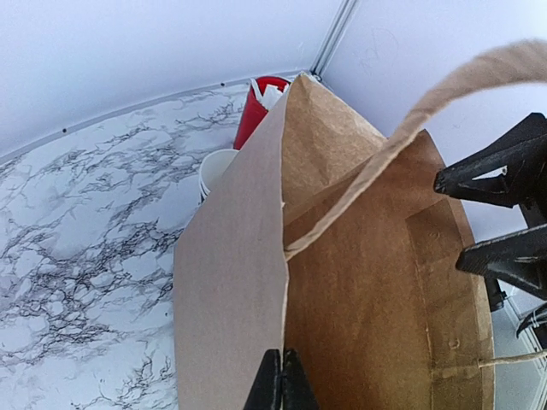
Out of the point at x=442, y=352 and the point at x=54, y=205, which one is the farther away?
the point at x=54, y=205
What's the z-distance of the point at x=192, y=172 from the camera? Measure in centimeters.
52.5 cm
I'm trying to figure out how much farther back the point at x=399, y=43 is than the point at x=423, y=330. Any idea? Measure in centimeters.
45.4 cm
Compare the point at x=280, y=26 with the point at x=69, y=14: which one is closer to the camera?
the point at x=69, y=14
how far apart the point at x=54, y=205 and the point at x=442, y=352
Measure in centimeters.
57.6 cm
Taking depth into account, what's the distance between the point at x=423, y=330 and the point at x=280, y=26? Measure in centimeters.
73.5 cm
